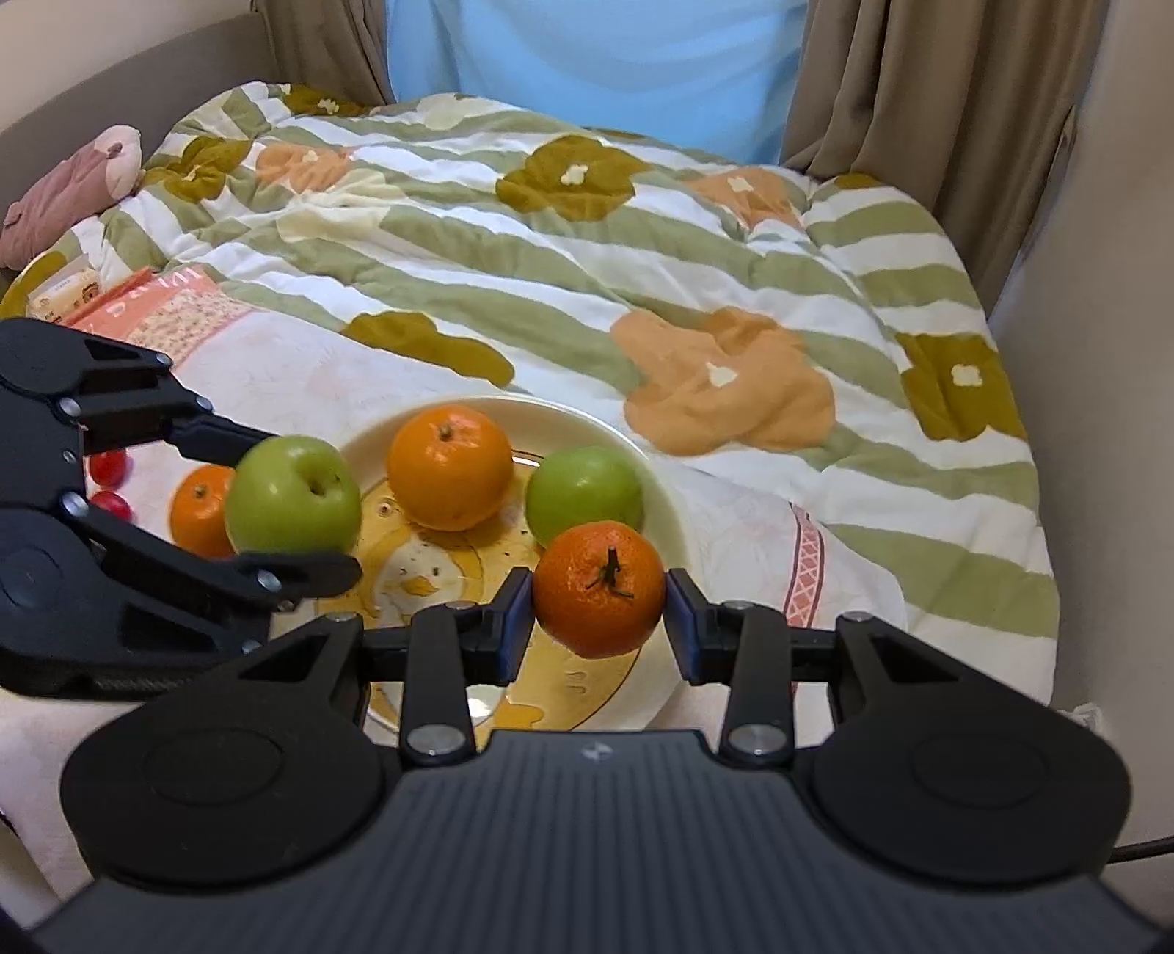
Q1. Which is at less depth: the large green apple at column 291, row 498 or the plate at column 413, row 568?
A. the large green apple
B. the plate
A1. A. the large green apple

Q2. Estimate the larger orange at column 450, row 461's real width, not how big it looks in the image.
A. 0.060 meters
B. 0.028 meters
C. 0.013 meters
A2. A. 0.060 meters

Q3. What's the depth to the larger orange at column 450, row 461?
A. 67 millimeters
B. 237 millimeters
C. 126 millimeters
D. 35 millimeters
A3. B. 237 millimeters

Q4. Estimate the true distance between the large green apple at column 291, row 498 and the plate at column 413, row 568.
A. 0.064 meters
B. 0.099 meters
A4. B. 0.099 meters

